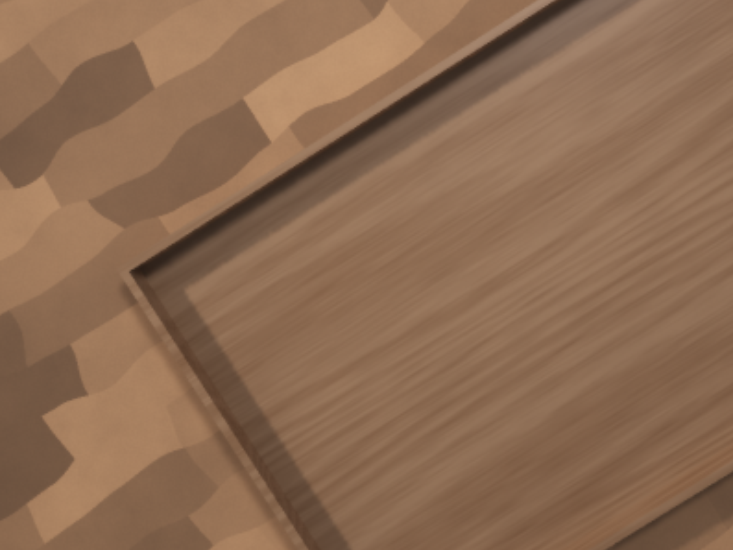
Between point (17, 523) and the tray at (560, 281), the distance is 22.5 cm.
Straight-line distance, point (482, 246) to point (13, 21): 19.3 cm.
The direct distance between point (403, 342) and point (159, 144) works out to 11.7 cm.
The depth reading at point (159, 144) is 32.8 cm.
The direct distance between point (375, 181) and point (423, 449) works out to 10.2 cm.
